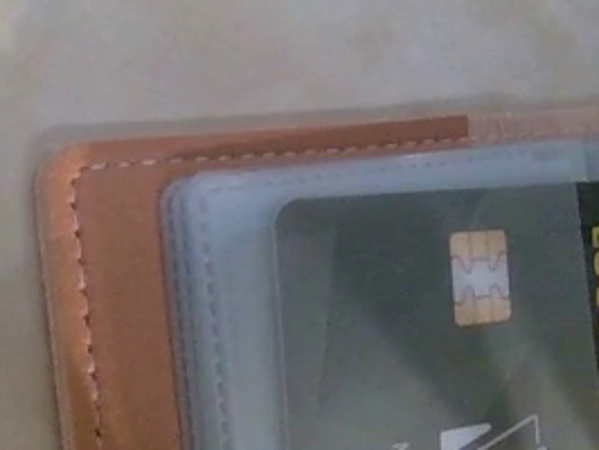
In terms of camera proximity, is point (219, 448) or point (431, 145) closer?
point (219, 448)

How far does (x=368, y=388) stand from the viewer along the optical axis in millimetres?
101

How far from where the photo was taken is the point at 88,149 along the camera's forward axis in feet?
0.30

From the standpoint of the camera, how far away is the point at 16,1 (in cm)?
8.8

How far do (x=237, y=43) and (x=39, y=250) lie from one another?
0.110ft

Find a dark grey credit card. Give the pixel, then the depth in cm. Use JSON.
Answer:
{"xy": [442, 367], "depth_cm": 10.5}

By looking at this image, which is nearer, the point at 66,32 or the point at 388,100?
the point at 66,32

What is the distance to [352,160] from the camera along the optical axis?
4.09 inches

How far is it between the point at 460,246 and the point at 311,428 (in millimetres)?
28

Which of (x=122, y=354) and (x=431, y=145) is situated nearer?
(x=122, y=354)

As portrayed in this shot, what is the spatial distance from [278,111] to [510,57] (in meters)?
0.04

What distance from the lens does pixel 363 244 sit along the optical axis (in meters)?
0.10

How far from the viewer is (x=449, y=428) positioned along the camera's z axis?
106 mm

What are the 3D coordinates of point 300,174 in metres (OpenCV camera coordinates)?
(0.000, -0.006, 0.098)

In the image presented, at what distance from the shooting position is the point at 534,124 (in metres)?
0.13

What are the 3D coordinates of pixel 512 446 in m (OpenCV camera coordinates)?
(0.026, 0.027, 0.111)

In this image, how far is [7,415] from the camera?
0.09 metres
